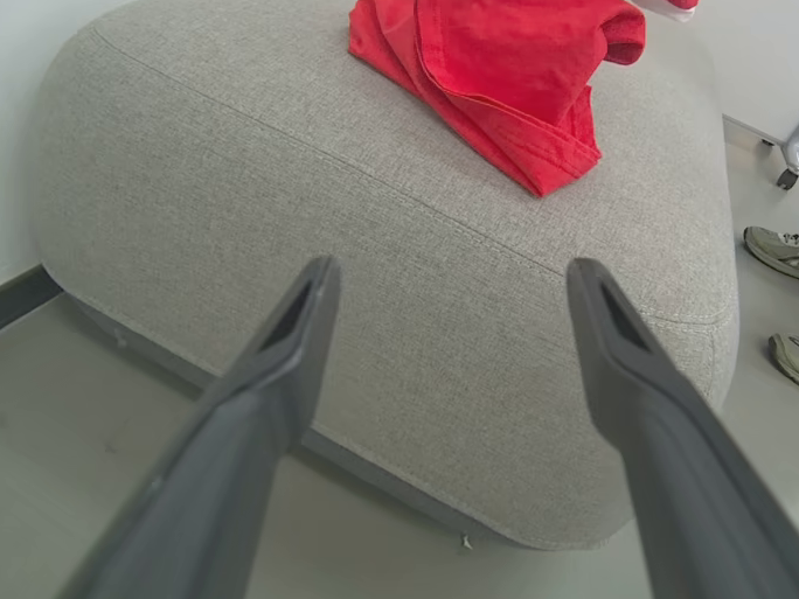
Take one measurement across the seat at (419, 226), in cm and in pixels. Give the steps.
Physical span ~ 53.4 cm
Opposite edges: (42, 83), (737, 347)
Span in the image = sqrt((737 - 42)**2 + (347 - 83)**2) = 743 px
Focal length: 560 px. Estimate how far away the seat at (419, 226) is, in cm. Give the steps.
Depth = focal length * physical span / span in the image = 560 * 53.4 / 743 = 40.2 cm
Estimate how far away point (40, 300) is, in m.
0.573
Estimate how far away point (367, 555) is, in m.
0.512
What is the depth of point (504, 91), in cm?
39.7
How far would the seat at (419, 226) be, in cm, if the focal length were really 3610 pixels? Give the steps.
Depth = focal length * physical span / span in the image = 3610 * 53.4 / 743 = 259.5 cm
